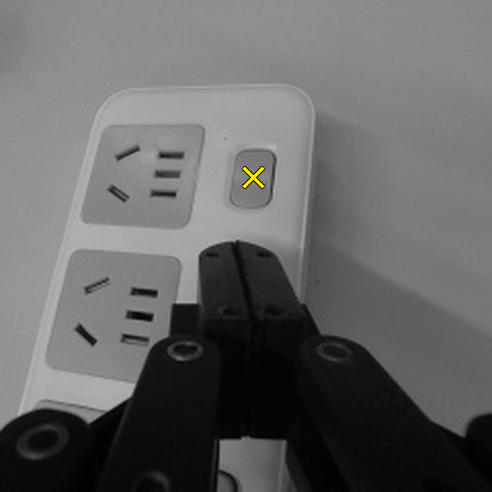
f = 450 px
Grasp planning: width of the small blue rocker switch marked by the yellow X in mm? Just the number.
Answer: 11
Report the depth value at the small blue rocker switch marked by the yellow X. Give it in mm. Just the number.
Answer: 123
